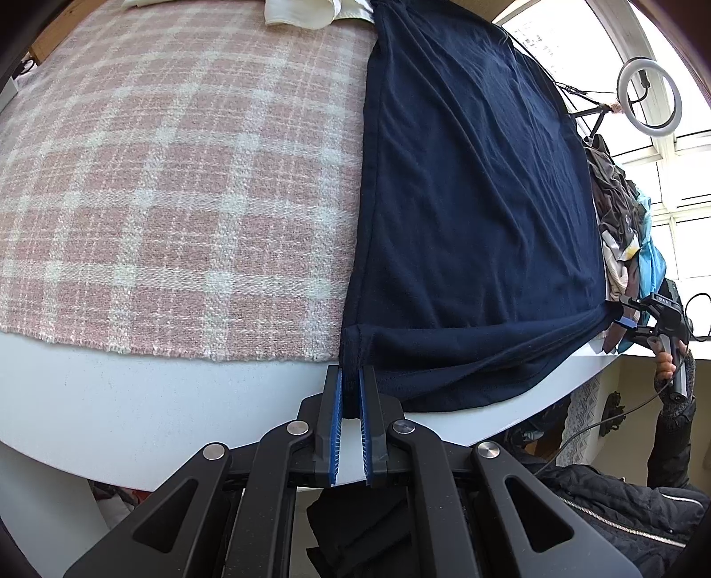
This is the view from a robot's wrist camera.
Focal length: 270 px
So how far away from us is the surface at (234,366) in this picture?
Answer: Approximately 11.7 cm
What is the depth value of the surface at (500,311)?
Answer: Approximately 18.4 cm
In the actual world, the surface at (195,181) is how far from the surface at (315,355)?
Answer: Approximately 10.7 cm
Could you figure out which of the surface at (558,373) and the surface at (315,355) is farther away?
Answer: The surface at (558,373)
